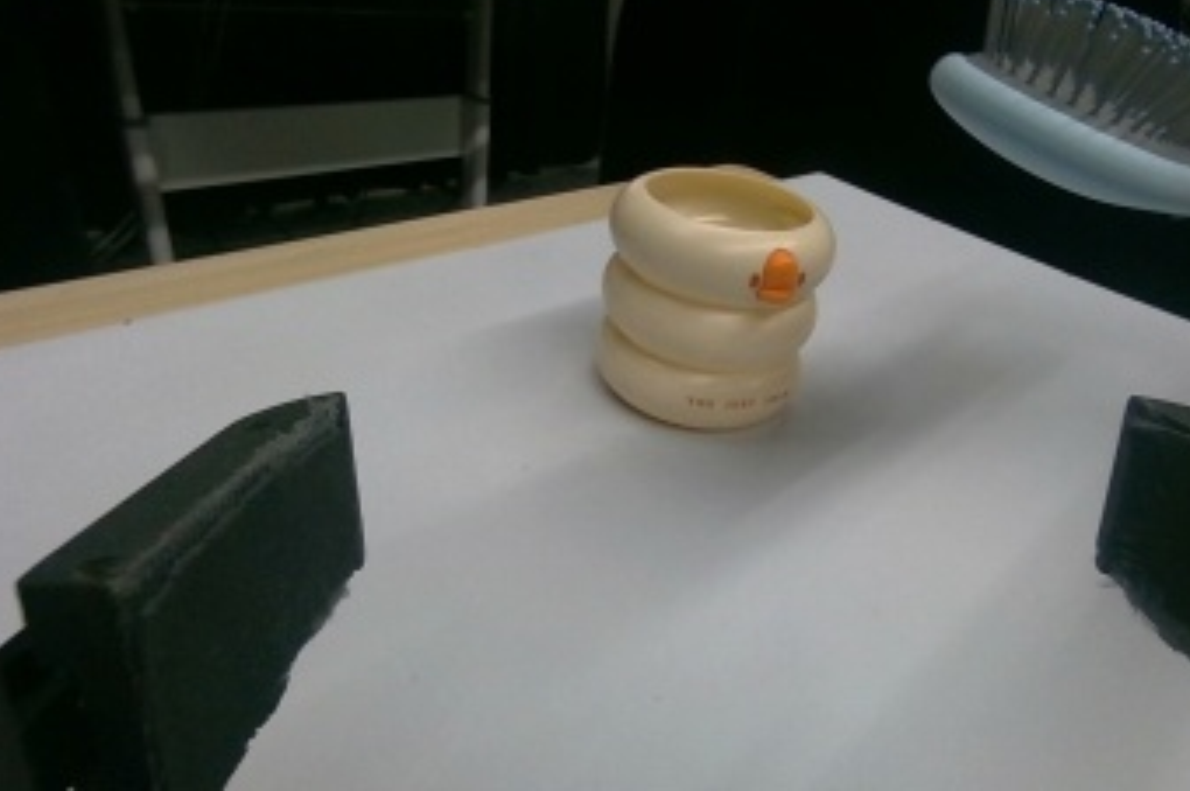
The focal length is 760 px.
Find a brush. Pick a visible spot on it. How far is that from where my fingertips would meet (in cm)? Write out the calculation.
Where the fingertips would meet: at (726, 421), depth ≈ 11.4 cm
Brush: at (1090, 96), depth ≈ 20.1 cm
Ahead = object depth − fingertip depth = 20.1 − 11.4 = 8.7 cm
Right of the fingertips ≈ 10.4 cm
Down from the fingertips ≈ -8.1 cm
Straight-line distance = √(ahead² + right² + down²) = √(8.7² + 10.4² + (-8.1)²) = 15.8 cm
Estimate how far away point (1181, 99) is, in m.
0.205
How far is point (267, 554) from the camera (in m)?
0.070
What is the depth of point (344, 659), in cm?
23.1
